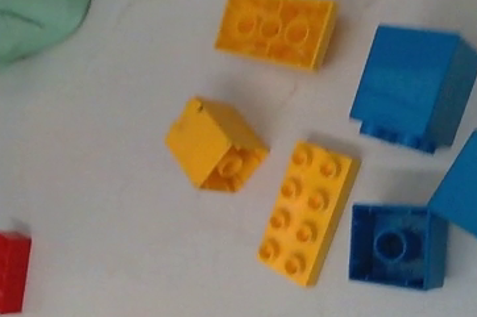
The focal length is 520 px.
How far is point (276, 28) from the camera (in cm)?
25.3
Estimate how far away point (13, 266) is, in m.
0.418
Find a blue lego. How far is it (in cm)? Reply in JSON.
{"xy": [420, 71], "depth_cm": 18.8}
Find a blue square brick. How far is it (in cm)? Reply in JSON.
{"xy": [398, 242], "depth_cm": 20.9}
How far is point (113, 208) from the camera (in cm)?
35.5
